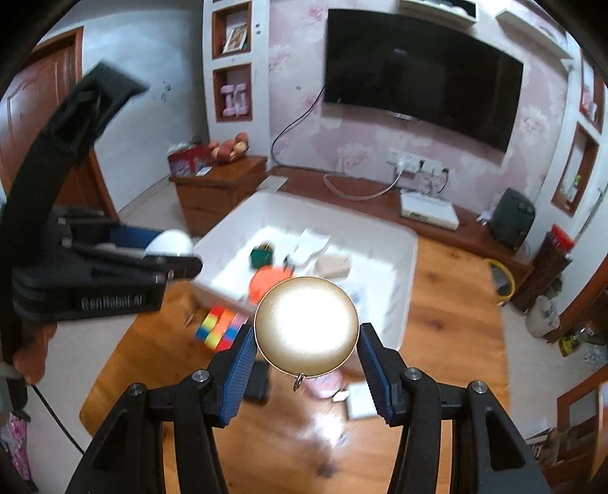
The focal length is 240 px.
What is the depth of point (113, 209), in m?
1.55
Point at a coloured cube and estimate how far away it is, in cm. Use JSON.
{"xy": [217, 328], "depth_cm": 27.4}
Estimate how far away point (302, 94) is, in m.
1.08
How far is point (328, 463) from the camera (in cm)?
20.6
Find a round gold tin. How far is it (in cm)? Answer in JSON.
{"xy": [307, 327], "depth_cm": 10.9}
